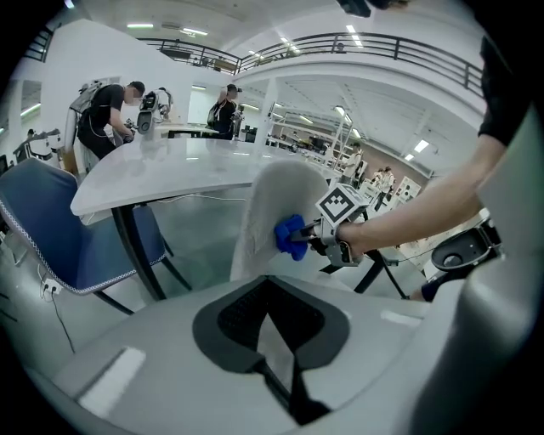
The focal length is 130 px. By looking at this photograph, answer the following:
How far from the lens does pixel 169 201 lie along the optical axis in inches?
47.21

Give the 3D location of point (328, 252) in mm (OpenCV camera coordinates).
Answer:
(125, 77, 254)

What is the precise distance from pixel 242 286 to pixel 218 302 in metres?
0.025

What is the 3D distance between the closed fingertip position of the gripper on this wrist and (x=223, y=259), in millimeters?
879

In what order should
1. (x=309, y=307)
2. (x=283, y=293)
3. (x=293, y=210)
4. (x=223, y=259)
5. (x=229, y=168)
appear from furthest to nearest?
(x=223, y=259) → (x=293, y=210) → (x=229, y=168) → (x=283, y=293) → (x=309, y=307)

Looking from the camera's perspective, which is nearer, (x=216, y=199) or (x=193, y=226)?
(x=193, y=226)

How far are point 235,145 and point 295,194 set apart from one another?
1.587ft

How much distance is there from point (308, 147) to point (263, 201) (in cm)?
276.8

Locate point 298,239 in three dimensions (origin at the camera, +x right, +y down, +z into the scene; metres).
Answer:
(0.071, 0.055, 0.307)

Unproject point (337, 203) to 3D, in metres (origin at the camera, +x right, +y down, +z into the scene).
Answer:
(0.129, -0.025, 0.227)

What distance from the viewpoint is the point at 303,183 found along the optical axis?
31.3 cm

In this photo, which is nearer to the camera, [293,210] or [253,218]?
[253,218]

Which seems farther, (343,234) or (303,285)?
(343,234)

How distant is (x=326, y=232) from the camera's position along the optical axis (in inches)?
9.44

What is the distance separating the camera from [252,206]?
0.210 meters

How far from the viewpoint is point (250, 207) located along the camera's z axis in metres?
0.207

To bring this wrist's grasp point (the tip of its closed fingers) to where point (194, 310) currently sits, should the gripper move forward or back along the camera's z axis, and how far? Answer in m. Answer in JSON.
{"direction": "back", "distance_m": 0.056}

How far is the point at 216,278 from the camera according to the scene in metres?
0.745

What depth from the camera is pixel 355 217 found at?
0.238m

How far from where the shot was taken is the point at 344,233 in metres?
0.226

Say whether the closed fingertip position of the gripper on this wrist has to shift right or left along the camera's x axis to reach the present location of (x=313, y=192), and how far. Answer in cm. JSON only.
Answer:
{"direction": "right", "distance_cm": 11.4}

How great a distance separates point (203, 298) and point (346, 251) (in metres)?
0.256

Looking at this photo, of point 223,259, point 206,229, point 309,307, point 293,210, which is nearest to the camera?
point 309,307

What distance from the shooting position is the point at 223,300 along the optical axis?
0.220 ft

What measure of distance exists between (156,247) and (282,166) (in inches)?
19.20

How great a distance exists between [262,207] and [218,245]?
0.863 metres

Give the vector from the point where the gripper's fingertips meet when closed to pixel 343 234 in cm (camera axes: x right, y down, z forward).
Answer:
(13.5, -1.9, 11.8)
